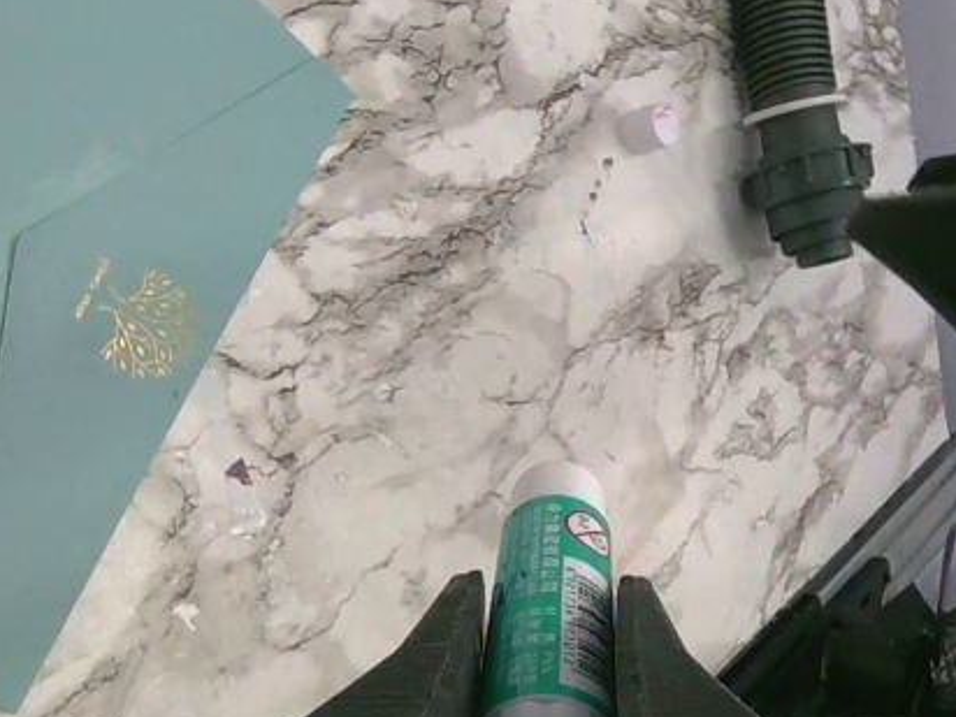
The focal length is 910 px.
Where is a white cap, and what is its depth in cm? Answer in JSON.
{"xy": [648, 128], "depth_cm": 41.6}
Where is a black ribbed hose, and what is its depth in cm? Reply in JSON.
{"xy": [813, 175], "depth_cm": 46.2}
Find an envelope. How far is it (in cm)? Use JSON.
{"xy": [87, 124], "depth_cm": 24.9}
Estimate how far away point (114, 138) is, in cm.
25.5
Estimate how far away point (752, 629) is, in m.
0.534
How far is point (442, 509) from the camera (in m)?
0.352
